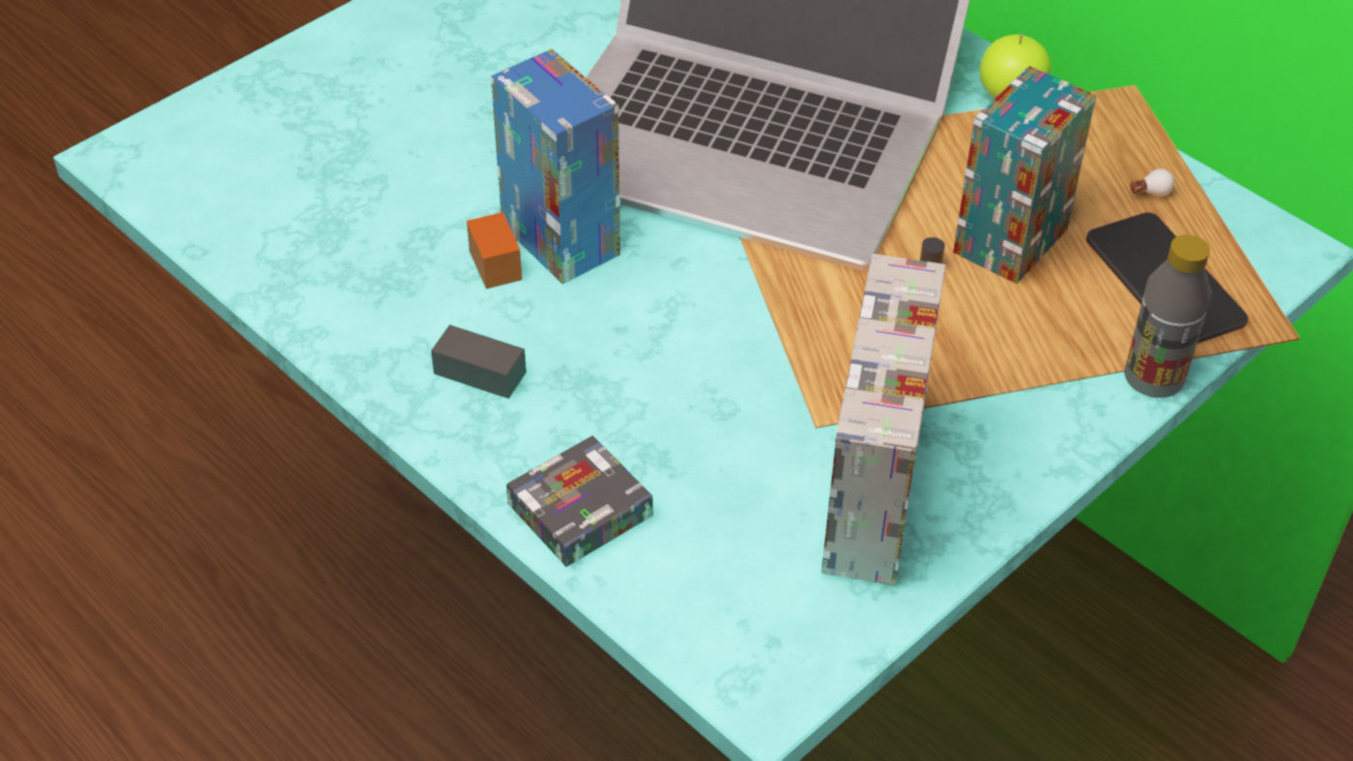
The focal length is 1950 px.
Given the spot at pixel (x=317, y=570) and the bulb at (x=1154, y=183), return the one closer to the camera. The bulb at (x=1154, y=183)
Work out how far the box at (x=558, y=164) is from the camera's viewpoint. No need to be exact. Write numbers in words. One hundred fifty-nine centimetres
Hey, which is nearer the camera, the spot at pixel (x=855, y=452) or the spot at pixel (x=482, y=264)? The spot at pixel (x=855, y=452)
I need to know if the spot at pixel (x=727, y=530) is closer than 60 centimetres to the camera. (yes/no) No
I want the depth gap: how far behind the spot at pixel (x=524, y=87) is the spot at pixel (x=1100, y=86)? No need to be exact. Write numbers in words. Fifty-eight centimetres
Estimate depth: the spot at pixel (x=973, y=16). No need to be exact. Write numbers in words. Two hundred twenty-eight centimetres
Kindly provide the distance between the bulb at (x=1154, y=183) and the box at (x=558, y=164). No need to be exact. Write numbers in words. Fifty-six centimetres
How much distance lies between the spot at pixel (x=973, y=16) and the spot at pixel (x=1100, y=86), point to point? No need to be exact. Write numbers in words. Eighteen centimetres
